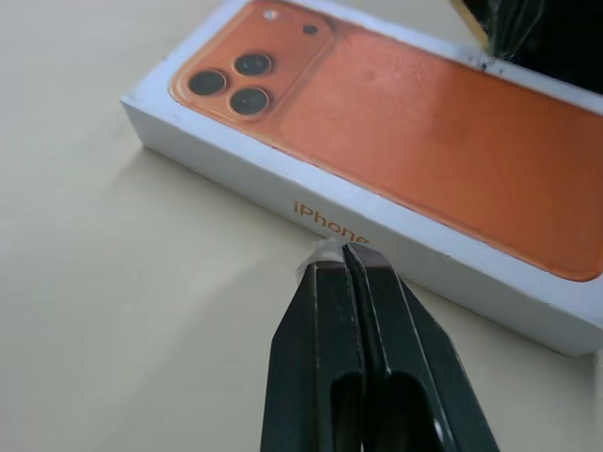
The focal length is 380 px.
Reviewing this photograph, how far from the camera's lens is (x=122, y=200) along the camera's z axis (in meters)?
0.135

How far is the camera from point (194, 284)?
121mm

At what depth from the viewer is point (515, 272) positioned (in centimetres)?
10.3

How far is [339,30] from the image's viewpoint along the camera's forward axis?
149mm

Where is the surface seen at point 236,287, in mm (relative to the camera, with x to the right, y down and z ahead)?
(-21, 19, 121)

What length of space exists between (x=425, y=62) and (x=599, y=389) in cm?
12.5

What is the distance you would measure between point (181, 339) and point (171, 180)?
5.9 cm

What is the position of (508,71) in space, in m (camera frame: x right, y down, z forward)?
(0.076, -0.057, 0.137)

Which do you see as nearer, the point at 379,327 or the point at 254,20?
the point at 379,327

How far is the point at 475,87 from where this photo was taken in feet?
0.440

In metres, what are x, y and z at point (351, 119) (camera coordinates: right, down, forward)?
(0.017, -0.036, 0.128)

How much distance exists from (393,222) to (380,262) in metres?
0.034

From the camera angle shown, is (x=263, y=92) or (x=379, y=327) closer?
(x=379, y=327)

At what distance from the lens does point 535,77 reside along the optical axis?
135 mm

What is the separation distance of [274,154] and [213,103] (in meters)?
0.031

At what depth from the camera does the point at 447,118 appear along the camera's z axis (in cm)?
12.8

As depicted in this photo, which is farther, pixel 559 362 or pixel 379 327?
pixel 559 362

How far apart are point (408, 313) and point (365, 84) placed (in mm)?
96

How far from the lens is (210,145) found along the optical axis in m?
0.125

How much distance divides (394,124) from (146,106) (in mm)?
85

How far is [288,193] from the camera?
0.404ft

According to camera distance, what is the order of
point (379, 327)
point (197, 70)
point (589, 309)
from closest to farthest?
point (379, 327)
point (589, 309)
point (197, 70)

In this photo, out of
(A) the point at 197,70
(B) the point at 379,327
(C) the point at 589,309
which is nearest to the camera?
(B) the point at 379,327
